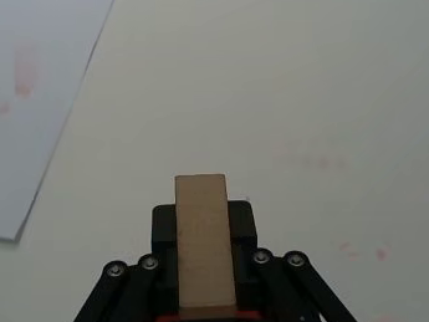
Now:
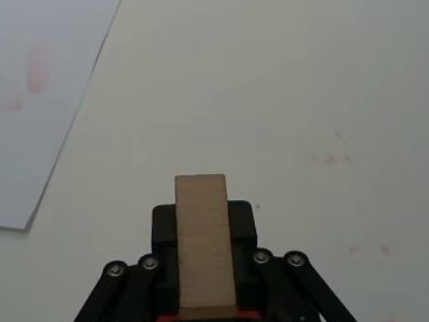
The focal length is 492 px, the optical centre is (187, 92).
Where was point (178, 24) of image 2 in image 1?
[172, 29]
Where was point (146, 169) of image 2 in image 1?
[143, 177]
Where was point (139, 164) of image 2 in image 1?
[137, 172]
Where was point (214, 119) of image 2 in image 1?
[212, 127]
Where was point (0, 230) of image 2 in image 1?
out of view
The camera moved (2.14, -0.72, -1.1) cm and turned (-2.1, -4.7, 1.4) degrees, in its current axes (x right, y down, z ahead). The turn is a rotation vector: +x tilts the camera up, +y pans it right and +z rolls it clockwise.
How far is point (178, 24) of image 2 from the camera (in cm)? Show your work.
Match in image 1: (172, 29)
Lens distortion: small
Corrected for the turn = (172, 29) rotated by (2.1, 4.7, -1.4) degrees = (211, 10)
Disparity in x = 211 - 178 = 33 px
Pixels from centre = 211 - 187 = 24 px
Depth = (focal length * move right - pixels from centre * move ahead) / disparity = (492 * 2.14 - 24 * (-1.1)) / 33 = (1052.88 - (-26.4)) / 33 = 1079.28 / 33 = 32.7 cm
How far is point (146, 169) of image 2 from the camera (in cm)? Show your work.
Match in image 1: (143, 177)
Lens distortion: small
Corrected for the turn = (143, 177) rotated by (2.1, 4.7, -1.4) degrees = (185, 159)
Disparity in x = 185 - 146 = 39 px
Pixels from centre = 185 - 187 = -2 px
Depth = (focal length * move right - pixels from centre * move ahead) / disparity = (492 * 2.14 - (-2) * (-1.1)) / 39 = (1052.88 - 2.2) / 39 = 1050.68 / 39 = 26.9 cm
